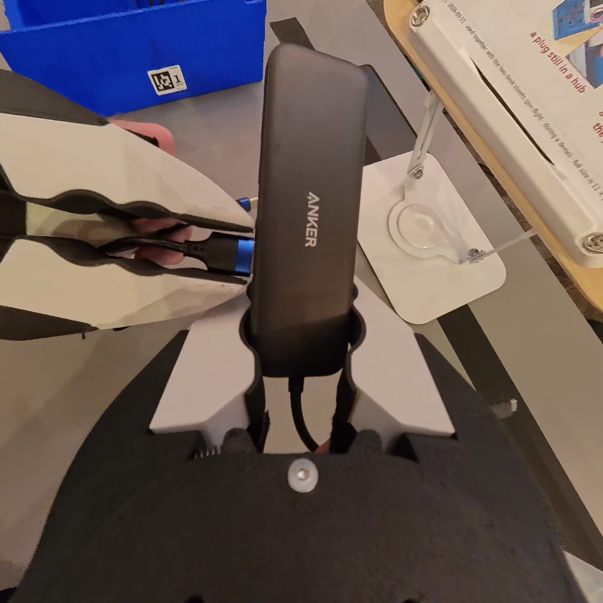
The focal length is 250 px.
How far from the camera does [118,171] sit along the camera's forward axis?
0.276ft

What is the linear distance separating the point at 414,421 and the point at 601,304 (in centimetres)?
18.9

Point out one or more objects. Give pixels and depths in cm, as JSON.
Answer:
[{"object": "black USB hub", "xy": [309, 163], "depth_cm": 9.1}, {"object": "blue bin", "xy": [130, 48], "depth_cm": 28.4}, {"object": "blue collar", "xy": [245, 256], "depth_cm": 9.0}, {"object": "grey tabletop", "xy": [97, 391], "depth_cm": 26.2}]

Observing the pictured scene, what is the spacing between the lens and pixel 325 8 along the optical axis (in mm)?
432

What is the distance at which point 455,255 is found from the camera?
1.075ft

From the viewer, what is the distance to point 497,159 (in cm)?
17.6

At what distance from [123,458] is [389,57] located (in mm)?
596

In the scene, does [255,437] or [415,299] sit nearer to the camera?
[255,437]

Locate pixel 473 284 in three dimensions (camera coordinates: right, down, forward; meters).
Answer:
(0.221, -0.022, 0.324)

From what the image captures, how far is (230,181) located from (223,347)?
12.38 inches

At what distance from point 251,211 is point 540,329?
39.8cm

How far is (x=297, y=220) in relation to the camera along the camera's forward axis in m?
0.092

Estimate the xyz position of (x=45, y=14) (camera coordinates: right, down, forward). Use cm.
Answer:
(-36.4, -40.8, 36.0)

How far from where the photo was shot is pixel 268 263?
0.090m

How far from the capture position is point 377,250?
32.5 cm

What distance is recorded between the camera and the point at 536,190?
0.506 ft

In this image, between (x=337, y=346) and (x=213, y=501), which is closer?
(x=213, y=501)

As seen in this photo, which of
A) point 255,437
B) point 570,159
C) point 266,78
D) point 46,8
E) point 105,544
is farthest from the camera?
point 46,8
